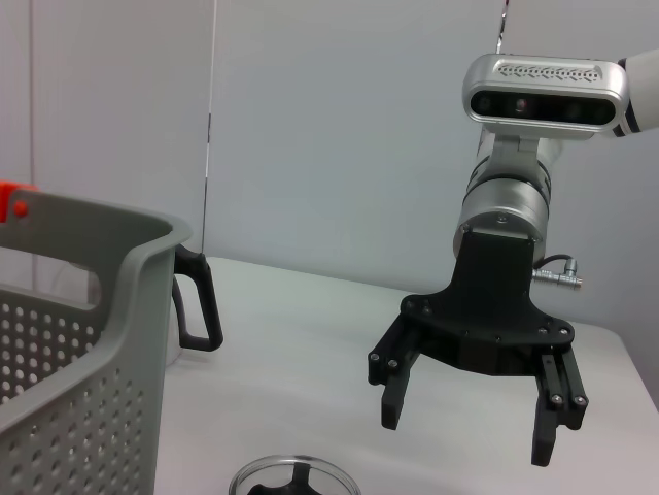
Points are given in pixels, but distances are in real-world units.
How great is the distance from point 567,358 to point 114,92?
1.771 feet

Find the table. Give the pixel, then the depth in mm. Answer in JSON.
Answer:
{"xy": [474, 418], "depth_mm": 553}

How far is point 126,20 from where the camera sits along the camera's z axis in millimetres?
673

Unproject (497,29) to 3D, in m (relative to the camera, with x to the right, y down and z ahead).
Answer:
(0.221, -0.280, 0.801)

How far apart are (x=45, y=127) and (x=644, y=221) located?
0.701m

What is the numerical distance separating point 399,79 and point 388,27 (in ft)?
0.223

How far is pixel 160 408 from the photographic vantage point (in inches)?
12.71

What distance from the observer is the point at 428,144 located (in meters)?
0.850

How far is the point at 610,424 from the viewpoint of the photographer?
1.866 feet

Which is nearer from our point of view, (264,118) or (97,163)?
(97,163)

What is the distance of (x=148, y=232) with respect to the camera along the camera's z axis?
334 mm

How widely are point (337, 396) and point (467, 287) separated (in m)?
0.257

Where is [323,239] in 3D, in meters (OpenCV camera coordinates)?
(0.001, -0.016, 0.914)

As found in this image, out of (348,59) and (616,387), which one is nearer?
(616,387)

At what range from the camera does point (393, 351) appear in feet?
1.133

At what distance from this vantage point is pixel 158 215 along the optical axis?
334mm

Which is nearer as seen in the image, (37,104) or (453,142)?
(37,104)

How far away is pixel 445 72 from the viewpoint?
0.826m
